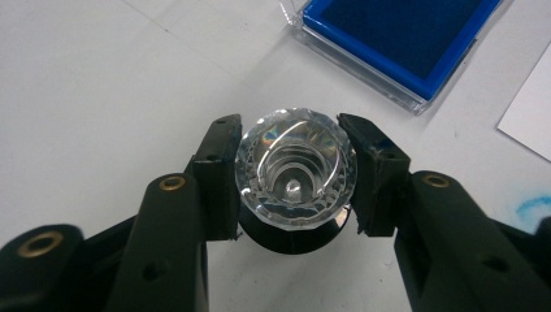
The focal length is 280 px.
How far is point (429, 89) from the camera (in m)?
0.141
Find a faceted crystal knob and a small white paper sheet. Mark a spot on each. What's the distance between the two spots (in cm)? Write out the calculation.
Faceted crystal knob: at (295, 161), depth ≈ 9.5 cm
Small white paper sheet: at (525, 124), depth ≈ 15.0 cm
Gap in the image plane ≈ 12.9 cm
Depth gap = 15.0 − 9.5 = 5.5 cm
Total distance = √(gap in the image plane² + depth gap²) = √(12.9² + 5.5²) = 14.0 cm
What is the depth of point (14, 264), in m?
0.052
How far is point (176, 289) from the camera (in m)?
0.048
